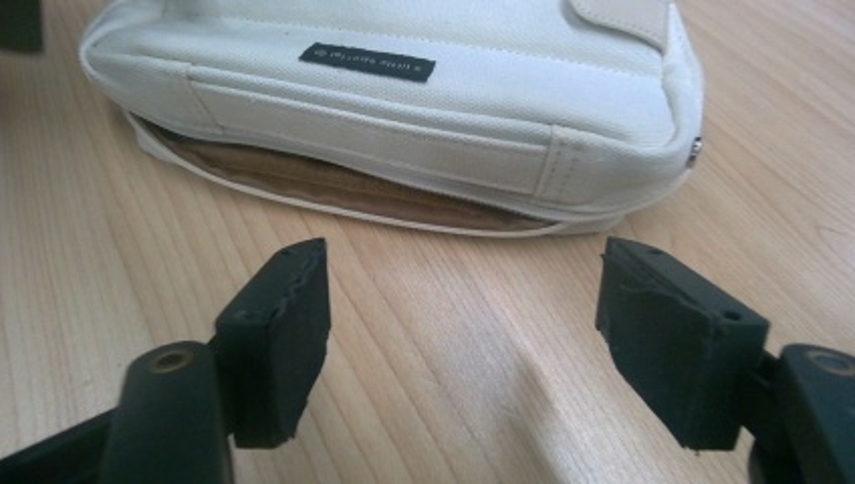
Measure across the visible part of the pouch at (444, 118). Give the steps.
Physical span ≈ 20.3 cm
Opposite edges: (128, 118), (700, 118)
Span in the image = 700 − 128 = 572 px
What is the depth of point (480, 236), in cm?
16.3
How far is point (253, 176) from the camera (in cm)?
16.7
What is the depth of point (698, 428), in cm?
7.4
